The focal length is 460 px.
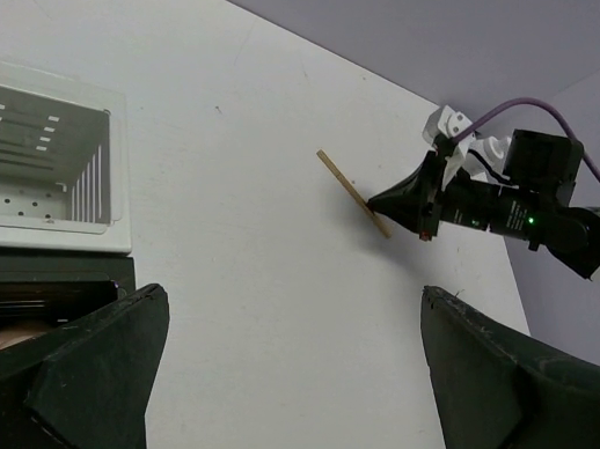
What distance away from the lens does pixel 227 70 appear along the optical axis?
1.772 feet

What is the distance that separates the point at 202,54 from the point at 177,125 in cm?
10.6

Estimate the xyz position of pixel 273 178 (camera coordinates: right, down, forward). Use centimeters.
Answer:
(-3.0, -5.2, 52.7)

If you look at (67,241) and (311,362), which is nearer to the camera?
(67,241)

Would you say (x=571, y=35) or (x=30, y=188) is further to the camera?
(x=571, y=35)

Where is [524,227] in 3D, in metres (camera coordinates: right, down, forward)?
(0.235, 0.003, 0.470)

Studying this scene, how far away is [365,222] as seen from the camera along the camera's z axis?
0.60 metres

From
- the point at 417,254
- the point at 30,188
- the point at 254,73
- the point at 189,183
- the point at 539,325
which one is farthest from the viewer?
the point at 539,325

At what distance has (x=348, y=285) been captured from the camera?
542 millimetres

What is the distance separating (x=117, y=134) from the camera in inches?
10.98

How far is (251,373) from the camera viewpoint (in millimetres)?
423

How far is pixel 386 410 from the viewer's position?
0.51m

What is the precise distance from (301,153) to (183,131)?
0.519 feet

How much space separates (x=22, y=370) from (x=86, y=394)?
0.069 ft

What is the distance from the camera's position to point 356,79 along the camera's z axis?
0.70 metres

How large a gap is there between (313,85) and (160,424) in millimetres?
465

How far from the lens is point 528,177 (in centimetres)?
47.3

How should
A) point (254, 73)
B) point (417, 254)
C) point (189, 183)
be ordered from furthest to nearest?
point (417, 254), point (254, 73), point (189, 183)

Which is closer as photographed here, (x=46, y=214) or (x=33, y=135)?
(x=33, y=135)

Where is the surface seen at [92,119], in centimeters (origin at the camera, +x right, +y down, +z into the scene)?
(-12.8, -6.4, 28.3)

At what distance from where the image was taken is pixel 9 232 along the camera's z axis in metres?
0.22

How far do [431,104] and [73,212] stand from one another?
68.8 cm
